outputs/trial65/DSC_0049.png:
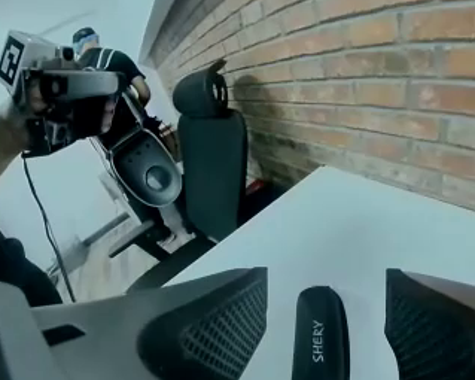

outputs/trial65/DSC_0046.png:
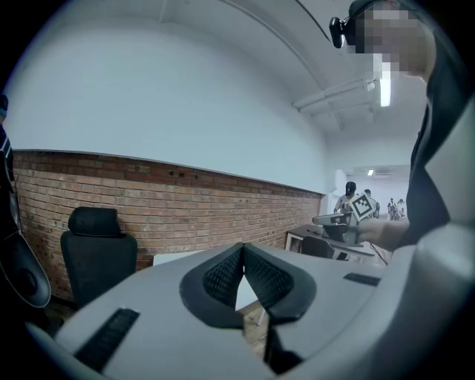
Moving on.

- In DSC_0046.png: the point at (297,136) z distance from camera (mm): 1539
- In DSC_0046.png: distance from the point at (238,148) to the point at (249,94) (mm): 673
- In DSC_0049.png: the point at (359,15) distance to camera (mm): 275
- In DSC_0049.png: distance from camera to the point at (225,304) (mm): 75
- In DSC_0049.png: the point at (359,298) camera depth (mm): 292
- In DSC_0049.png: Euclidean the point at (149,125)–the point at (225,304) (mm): 1397
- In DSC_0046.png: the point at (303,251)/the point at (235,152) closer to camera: point at (235,152)
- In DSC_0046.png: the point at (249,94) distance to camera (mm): 975
